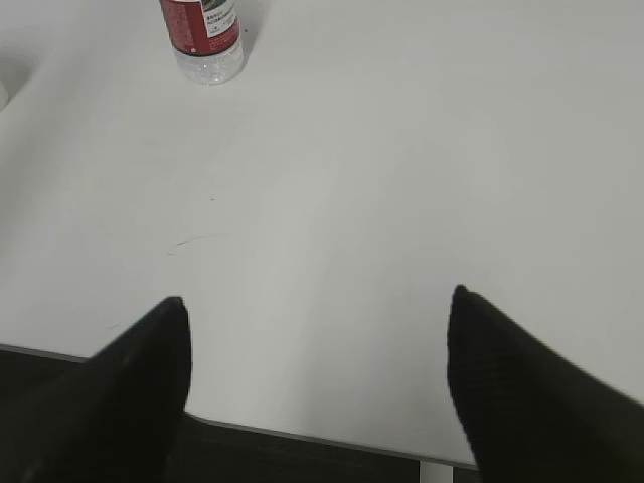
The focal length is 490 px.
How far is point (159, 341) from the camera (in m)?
0.098
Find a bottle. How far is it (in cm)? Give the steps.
Position in the image: (202, 25)
Endpoints: (173, 45), (238, 31)
Size in pixels = √((238 - 173)² + (45 - 31)²) = 66 px
Real size ≈ 5.9 cm
Distance from the camera = focal length × real size / size in pixels = 490 × 5.9 / 66 = 43.8 cm
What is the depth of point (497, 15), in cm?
52.6
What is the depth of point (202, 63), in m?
0.447
